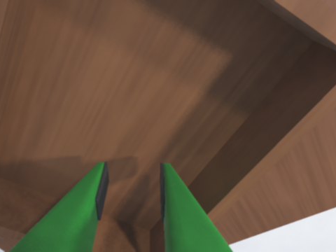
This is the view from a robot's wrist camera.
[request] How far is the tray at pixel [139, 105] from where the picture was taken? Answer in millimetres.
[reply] approximately 149 mm
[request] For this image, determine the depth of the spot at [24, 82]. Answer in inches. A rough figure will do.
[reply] approximately 5 in
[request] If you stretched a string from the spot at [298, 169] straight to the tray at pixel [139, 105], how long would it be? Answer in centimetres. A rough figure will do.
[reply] approximately 12 cm
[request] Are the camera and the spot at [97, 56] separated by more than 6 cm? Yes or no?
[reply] yes
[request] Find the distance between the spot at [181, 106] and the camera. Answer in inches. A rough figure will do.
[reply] approximately 6 in
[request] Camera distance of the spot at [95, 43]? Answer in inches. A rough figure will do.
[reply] approximately 5 in
